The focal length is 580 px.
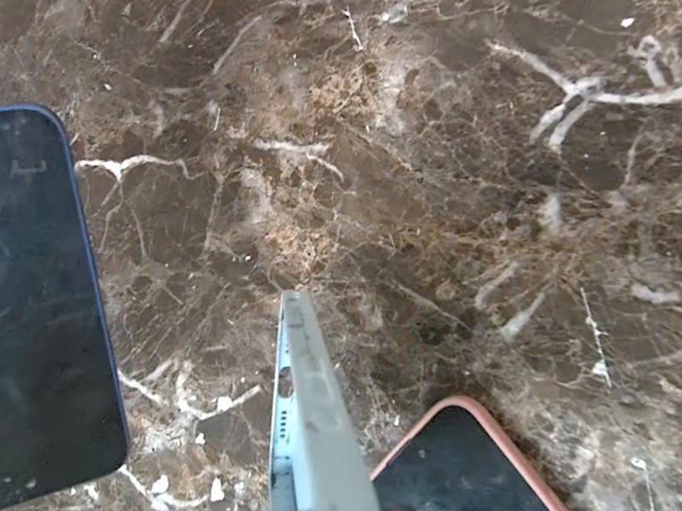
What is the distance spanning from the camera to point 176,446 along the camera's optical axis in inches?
12.44

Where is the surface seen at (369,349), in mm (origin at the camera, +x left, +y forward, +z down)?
(-13, 266, 39)

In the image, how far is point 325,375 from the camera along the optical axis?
0.136 m

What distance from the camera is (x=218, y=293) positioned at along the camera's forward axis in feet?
1.028

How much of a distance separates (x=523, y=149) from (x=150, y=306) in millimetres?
220

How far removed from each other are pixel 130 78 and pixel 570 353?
0.303 m

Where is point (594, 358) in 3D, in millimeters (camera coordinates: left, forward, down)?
(-95, 218, 36)

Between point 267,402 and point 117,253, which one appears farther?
point 117,253

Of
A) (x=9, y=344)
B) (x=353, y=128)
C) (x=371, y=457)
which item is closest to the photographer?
(x=9, y=344)

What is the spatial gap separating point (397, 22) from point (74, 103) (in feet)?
0.798

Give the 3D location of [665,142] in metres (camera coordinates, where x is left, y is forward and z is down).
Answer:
(-0.122, 0.212, -0.040)

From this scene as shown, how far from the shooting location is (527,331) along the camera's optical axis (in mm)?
231

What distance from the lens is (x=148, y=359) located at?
33.4 centimetres

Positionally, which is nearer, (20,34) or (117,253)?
(117,253)

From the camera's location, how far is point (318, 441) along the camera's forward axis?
4.27 inches

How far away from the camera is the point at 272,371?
29.0 centimetres

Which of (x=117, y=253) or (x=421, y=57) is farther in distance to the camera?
(x=117, y=253)

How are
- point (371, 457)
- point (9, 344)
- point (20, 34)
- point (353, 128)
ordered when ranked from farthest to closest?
point (20, 34) > point (353, 128) > point (371, 457) > point (9, 344)

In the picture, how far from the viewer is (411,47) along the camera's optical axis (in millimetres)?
270

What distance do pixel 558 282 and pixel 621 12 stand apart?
0.105 meters

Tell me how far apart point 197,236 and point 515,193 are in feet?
0.578

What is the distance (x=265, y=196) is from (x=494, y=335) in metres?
0.136

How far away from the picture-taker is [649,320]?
0.210 metres
